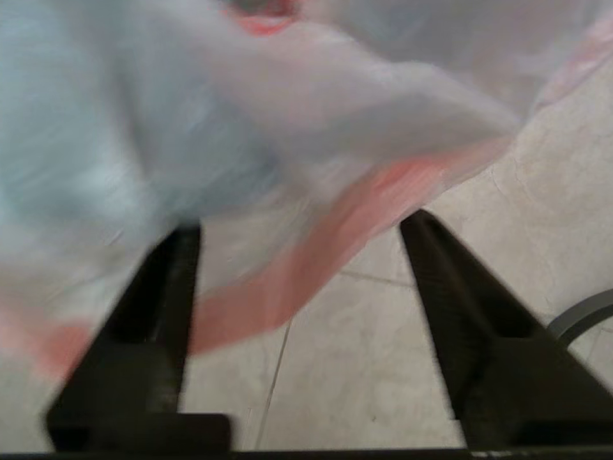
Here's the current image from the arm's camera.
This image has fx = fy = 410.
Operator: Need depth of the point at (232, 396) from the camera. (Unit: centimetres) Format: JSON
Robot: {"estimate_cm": 39.6}
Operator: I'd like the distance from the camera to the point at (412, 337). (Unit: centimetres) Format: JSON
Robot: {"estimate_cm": 40.3}
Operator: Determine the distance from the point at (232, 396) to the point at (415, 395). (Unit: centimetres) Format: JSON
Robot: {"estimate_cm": 18.2}
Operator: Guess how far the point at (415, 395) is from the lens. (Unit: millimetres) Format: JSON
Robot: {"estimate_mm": 418}
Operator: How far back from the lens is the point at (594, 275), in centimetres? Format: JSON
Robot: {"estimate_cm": 40.6}
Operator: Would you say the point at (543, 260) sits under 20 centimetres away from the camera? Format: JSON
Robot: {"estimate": false}
